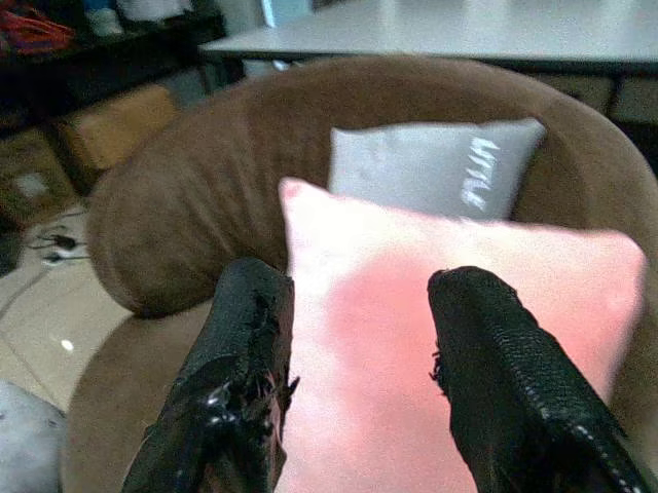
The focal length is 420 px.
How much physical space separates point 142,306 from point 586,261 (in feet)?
2.25

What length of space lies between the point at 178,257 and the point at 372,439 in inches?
21.16

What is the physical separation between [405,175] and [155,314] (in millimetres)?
530

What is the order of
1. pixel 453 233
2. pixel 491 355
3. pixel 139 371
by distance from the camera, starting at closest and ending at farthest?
pixel 491 355, pixel 453 233, pixel 139 371

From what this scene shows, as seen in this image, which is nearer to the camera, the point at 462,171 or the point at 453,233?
the point at 453,233

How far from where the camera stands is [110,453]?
1.789ft

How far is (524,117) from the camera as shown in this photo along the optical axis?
0.53 metres

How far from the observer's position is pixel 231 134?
72.9 centimetres

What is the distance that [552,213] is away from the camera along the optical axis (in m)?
0.45

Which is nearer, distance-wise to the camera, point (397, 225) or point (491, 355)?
point (491, 355)

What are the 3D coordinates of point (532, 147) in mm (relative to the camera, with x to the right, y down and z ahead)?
(234, -110, 488)

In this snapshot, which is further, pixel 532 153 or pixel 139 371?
pixel 139 371

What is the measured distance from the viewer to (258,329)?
67 mm

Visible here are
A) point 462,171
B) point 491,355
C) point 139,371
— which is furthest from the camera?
point 139,371

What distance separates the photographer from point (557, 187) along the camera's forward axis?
0.46m

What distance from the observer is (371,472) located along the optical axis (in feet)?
0.99

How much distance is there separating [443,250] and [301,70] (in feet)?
1.81

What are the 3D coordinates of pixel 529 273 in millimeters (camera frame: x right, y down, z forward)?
(141, 23, 298)

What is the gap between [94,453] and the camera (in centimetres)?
55.2

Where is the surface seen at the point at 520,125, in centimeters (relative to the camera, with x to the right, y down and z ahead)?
(22.0, -13.5, 48.7)

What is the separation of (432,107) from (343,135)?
13.6 centimetres

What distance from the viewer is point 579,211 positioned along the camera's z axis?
0.42 meters

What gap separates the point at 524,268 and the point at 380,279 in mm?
103
